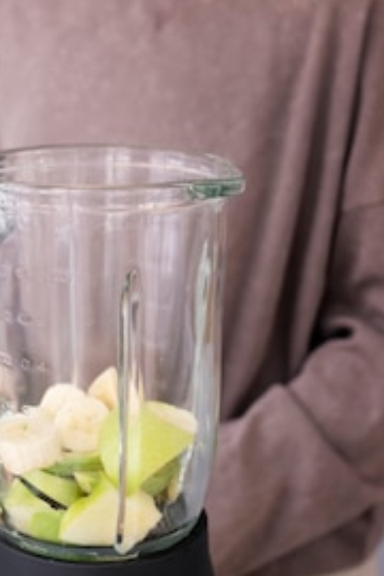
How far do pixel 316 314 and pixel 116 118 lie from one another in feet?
0.67

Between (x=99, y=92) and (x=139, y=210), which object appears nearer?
(x=139, y=210)

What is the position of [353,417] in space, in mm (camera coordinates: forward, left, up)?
(857, -102, -81)

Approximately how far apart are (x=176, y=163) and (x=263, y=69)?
0.92ft

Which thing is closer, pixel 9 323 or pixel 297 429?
pixel 9 323

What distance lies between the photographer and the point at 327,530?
0.89m

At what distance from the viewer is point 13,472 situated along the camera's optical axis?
0.58 meters

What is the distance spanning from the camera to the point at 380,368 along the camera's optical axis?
868 mm

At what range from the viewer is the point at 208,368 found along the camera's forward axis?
61cm

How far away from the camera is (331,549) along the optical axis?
3.17 ft

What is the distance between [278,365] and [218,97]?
201mm

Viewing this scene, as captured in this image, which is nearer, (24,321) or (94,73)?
(24,321)

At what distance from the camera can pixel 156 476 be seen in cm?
57

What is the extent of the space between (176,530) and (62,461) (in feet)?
0.20

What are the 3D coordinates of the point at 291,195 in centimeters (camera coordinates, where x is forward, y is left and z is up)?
(90, -7, 6)

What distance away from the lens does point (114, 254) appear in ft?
1.86

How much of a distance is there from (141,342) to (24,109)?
462 millimetres

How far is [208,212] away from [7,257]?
3.6 inches

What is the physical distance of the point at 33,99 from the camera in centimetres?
100

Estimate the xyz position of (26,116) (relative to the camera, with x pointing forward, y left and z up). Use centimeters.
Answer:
(100, 13, 13)

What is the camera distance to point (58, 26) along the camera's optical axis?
101cm
